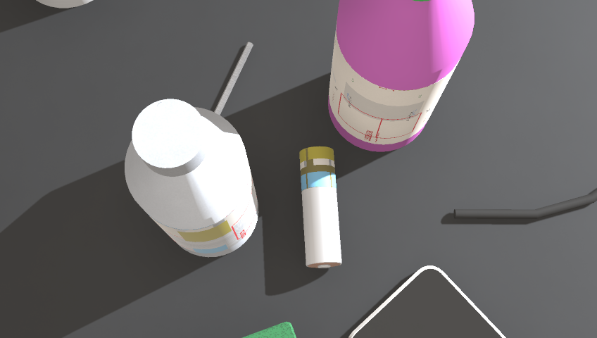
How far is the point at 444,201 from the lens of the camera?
42.0cm

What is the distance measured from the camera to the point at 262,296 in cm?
40.4

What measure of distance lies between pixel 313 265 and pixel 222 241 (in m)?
0.059

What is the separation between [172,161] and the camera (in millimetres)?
276

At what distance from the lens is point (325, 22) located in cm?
45.4

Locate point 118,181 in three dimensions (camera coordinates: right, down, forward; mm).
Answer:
(-112, 8, 423)

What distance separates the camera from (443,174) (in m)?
0.425

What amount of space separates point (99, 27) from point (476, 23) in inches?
9.87

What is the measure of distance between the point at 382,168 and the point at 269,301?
0.352ft

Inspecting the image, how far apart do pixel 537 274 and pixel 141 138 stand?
0.837 feet

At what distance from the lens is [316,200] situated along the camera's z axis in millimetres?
399

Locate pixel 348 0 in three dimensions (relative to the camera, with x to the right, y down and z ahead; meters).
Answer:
(0.023, -0.079, 0.321)

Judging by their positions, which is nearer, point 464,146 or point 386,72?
point 386,72

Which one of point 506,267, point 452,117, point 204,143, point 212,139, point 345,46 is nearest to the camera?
point 204,143

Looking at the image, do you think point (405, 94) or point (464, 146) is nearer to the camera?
point (405, 94)

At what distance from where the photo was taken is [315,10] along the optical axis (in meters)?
0.456

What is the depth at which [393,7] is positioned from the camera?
296 millimetres
